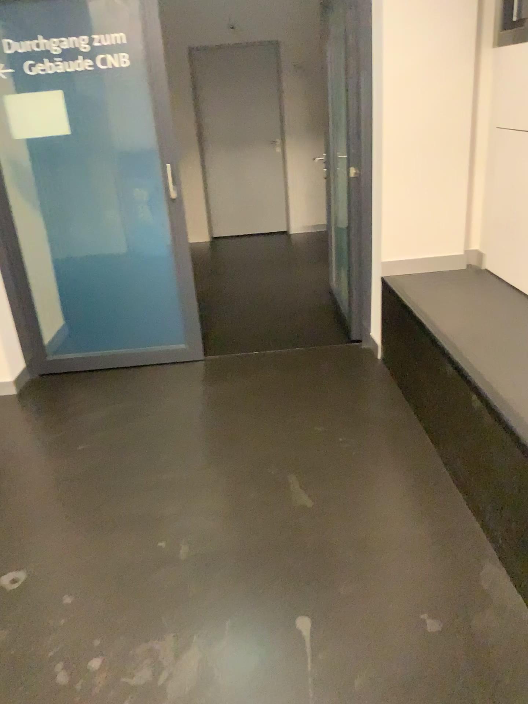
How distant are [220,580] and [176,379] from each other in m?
1.54

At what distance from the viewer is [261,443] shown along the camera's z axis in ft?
8.59

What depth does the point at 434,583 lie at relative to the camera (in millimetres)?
1796

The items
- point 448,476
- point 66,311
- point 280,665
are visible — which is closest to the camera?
point 280,665

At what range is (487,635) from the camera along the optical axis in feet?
5.30

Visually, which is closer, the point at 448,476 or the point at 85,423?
the point at 448,476

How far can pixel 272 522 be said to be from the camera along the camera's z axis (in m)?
2.12

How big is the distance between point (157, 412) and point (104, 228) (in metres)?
1.07

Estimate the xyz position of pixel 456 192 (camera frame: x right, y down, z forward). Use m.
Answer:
(0.99, -0.78, 3.01)

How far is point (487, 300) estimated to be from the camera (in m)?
2.66

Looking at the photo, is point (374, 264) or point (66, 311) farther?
point (66, 311)

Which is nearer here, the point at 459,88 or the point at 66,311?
the point at 459,88

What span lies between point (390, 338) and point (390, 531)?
1.22 metres

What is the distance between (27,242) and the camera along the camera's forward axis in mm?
3338

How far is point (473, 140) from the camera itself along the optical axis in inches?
115

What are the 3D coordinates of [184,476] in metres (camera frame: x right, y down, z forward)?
(-0.33, 0.54, 2.43)

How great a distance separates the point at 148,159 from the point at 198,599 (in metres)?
2.20

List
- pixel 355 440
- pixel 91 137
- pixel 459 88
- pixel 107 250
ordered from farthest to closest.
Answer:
1. pixel 107 250
2. pixel 91 137
3. pixel 459 88
4. pixel 355 440

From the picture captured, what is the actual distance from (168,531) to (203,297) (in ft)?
9.44

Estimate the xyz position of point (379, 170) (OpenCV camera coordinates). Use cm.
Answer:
(59, -87, 294)

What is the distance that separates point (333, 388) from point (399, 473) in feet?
2.56

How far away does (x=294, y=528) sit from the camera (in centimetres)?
208

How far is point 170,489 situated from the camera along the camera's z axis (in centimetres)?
234
